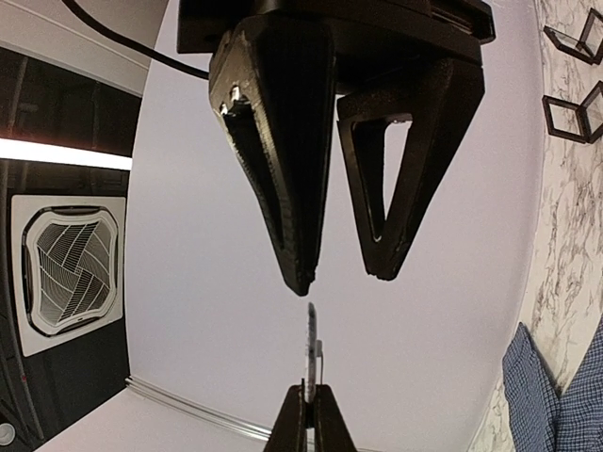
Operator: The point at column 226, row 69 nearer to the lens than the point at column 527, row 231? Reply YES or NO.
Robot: YES
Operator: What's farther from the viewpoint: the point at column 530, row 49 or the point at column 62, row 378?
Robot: the point at column 62, row 378
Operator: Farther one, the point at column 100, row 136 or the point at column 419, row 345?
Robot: the point at column 100, row 136
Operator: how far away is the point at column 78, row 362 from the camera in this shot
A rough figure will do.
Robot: about 167 centimetres
